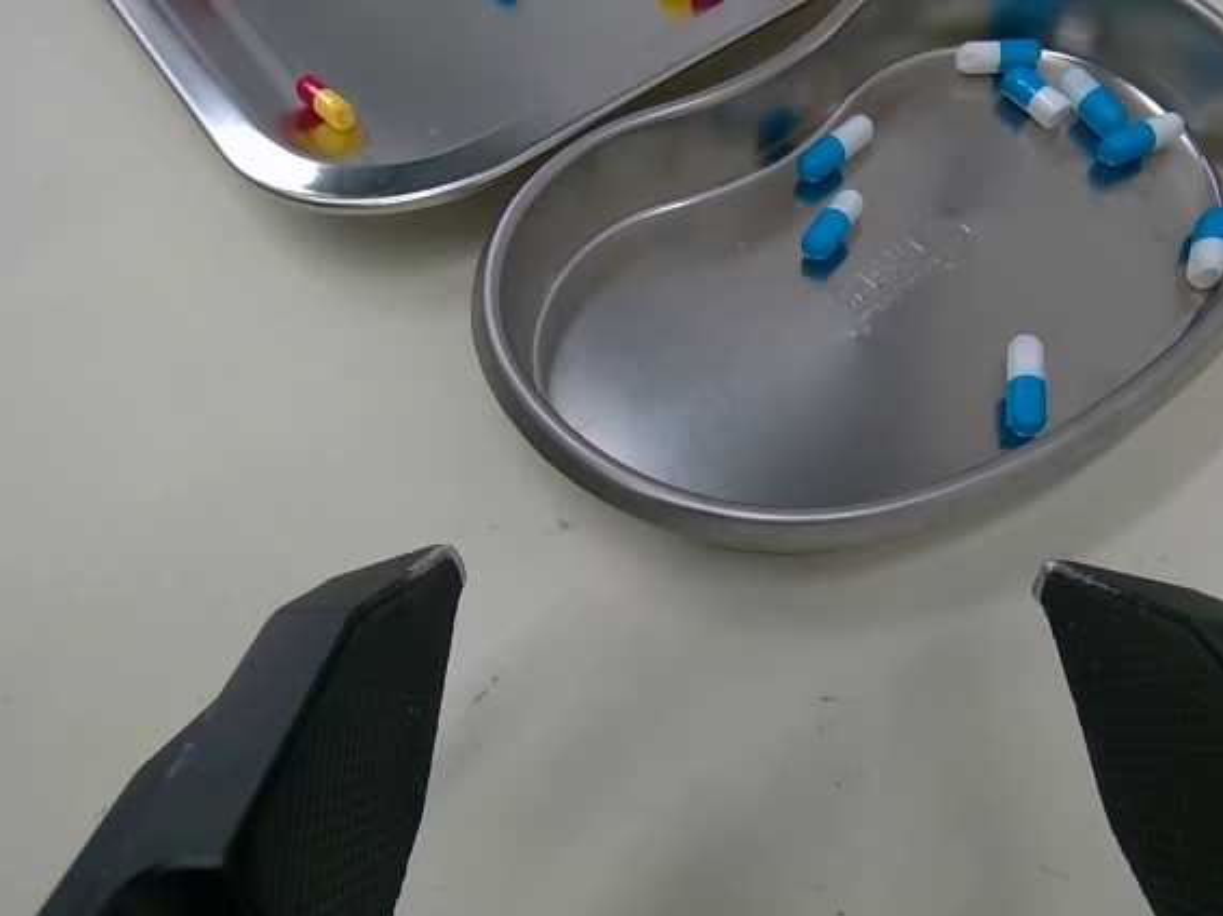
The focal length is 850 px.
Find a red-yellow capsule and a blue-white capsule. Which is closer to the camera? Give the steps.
Red-yellow capsule: pixel (312, 87), depth ~ 21.6 cm
Blue-white capsule: pixel (1211, 247), depth ~ 17.3 cm
Comparison: 17.3 < 21.6
Answer: blue-white capsule
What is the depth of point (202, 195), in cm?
21.4
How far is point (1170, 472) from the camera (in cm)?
16.2
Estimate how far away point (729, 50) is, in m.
0.190
